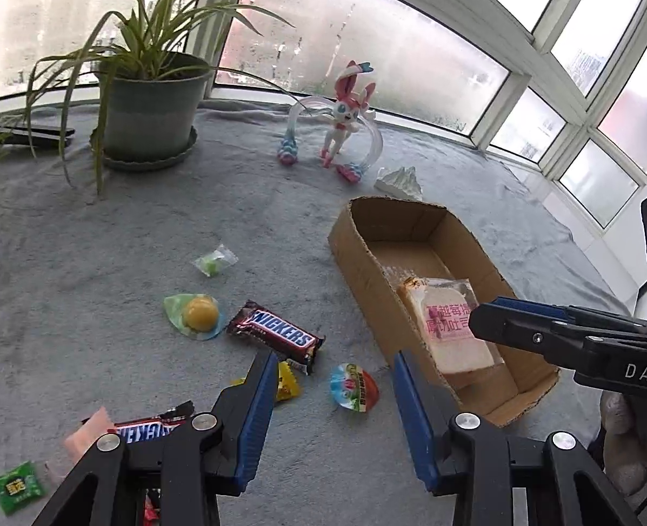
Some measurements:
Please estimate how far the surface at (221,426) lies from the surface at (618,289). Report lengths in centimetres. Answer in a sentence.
The Euclidean distance from the surface at (221,426) to the surface at (618,289) measures 123.8cm.

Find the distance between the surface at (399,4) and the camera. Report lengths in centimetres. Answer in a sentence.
The depth of the surface at (399,4) is 53.8cm.

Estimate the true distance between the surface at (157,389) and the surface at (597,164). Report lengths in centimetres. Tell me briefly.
Straight-line distance, the surface at (157,389) to the surface at (597,164): 183.9cm.

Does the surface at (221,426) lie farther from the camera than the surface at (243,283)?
no

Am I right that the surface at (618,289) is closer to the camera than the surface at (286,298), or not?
no

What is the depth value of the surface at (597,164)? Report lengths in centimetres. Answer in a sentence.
The surface at (597,164) is at a depth of 116.5cm.

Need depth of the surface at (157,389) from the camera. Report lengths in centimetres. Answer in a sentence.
The surface at (157,389) lies at roughly 20.4cm from the camera.

